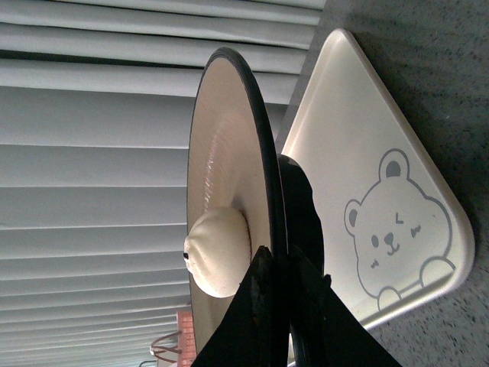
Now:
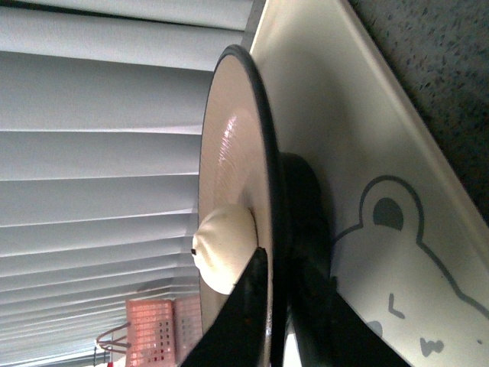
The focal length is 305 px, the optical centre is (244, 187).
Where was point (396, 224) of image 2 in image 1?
[397, 173]
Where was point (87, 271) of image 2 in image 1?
[149, 277]
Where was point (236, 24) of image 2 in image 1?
[294, 69]
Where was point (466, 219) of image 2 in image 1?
[425, 159]
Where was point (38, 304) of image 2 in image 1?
[102, 310]
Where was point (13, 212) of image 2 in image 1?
[108, 215]
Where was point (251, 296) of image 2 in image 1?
on the gripper
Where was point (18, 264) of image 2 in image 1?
[99, 266]
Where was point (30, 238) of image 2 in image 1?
[113, 241]
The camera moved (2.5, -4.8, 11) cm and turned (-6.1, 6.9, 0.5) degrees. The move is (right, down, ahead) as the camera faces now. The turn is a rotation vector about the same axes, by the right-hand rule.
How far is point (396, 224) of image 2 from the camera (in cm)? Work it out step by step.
Same point in image 1: (397, 173)
Lens distortion: small
Corrected for the turn = (397, 173) rotated by (6.1, -6.9, -0.5) degrees = (354, 141)
Disparity in y = 141 - 224 = -83 px
Pixels from centre = 141 - 187 = -46 px
Depth = (focal length * move down - pixels from centre * move ahead) / disparity = (305 * (-4.8) - (-46) * 11) / (-83) = (-1464 - (-506)) / (-83) = -958 / (-83) = 11.5 cm
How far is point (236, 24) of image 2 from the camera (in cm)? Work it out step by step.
Same point in image 1: (294, 69)
Lens distortion: small
Corrected for the turn = (294, 69) rotated by (6.1, -6.9, -0.5) degrees = (257, 31)
Disparity in x = 257 - 236 = 21 px
Pixels from centre = 257 - 244 = 13 px
Depth = (focal length * move right - pixels from centre * move ahead) / disparity = (305 * 2.5 - 13 * 11) / 21 = (762.5 - 143) / 21 = 619.5 / 21 = 29.5 cm
